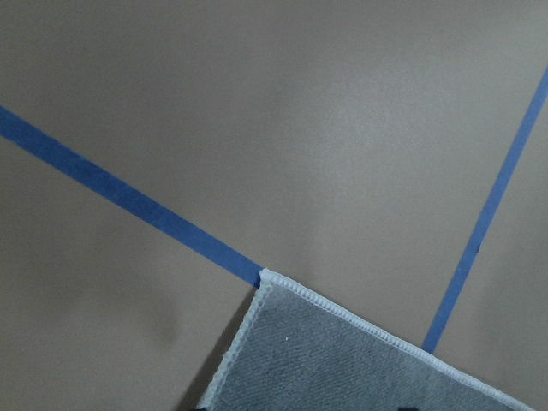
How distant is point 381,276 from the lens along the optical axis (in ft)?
0.743

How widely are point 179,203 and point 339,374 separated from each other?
12.5 centimetres

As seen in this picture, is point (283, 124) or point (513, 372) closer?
point (283, 124)

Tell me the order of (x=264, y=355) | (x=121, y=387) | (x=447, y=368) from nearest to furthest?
(x=121, y=387) → (x=264, y=355) → (x=447, y=368)

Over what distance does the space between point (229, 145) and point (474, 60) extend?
17.0 centimetres

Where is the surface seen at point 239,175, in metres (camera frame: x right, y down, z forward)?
(-0.017, -0.016, 0.198)

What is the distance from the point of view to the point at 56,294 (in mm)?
171

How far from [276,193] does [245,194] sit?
0.056 ft

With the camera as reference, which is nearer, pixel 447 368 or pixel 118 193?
pixel 118 193

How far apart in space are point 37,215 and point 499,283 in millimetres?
265

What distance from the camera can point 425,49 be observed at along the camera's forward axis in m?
0.237

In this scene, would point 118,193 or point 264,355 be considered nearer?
point 118,193

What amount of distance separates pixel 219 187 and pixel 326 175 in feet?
0.194

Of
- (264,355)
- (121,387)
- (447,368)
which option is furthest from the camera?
(447,368)

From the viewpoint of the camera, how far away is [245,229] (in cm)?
19.9

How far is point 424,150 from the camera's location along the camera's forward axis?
0.777 feet

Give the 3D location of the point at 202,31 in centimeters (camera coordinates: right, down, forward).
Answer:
(-3.5, -8.5, 19.3)

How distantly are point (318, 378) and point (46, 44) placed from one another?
0.205m

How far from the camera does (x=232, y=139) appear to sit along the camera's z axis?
0.647ft

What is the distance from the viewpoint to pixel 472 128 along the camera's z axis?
0.818 ft

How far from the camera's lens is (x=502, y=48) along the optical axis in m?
0.258

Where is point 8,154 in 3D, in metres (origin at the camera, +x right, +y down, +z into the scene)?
(-0.111, -0.022, 0.165)

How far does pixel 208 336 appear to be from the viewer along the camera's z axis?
0.632ft
